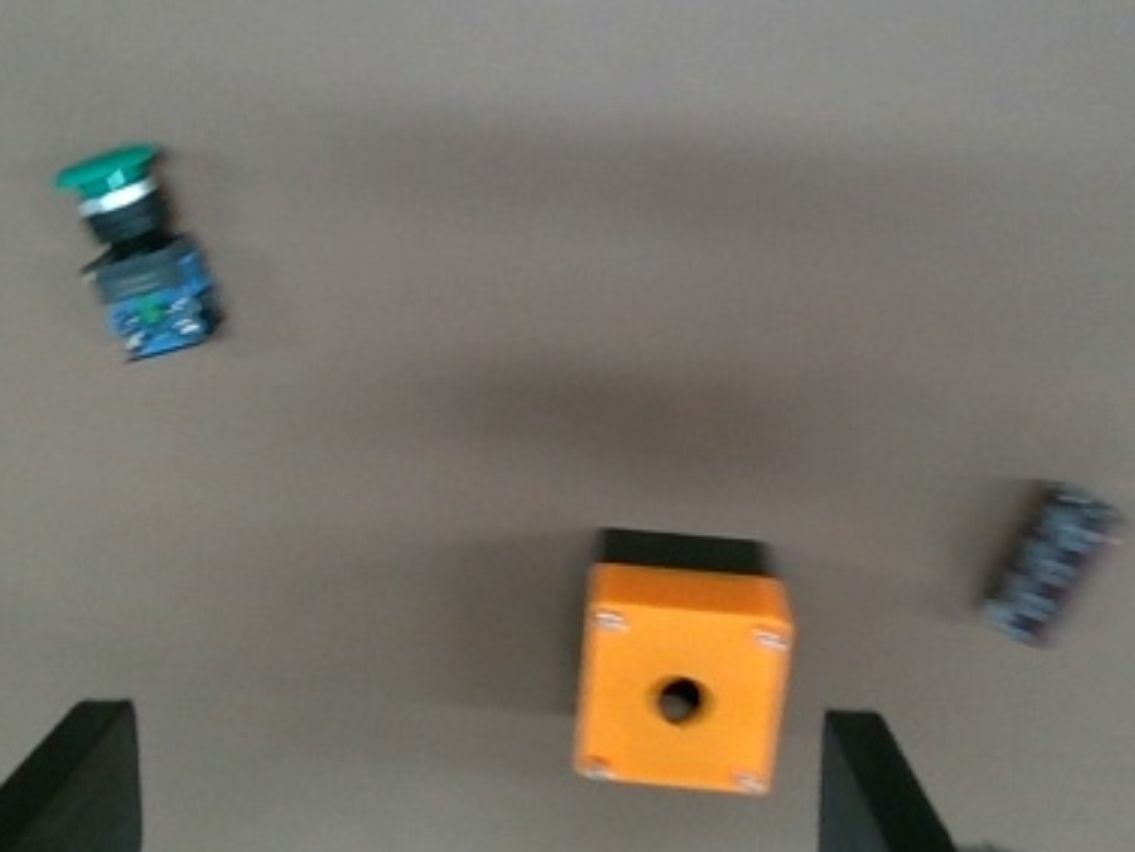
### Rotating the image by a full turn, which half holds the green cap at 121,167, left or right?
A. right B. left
B.

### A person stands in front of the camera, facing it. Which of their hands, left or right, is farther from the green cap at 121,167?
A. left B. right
A.

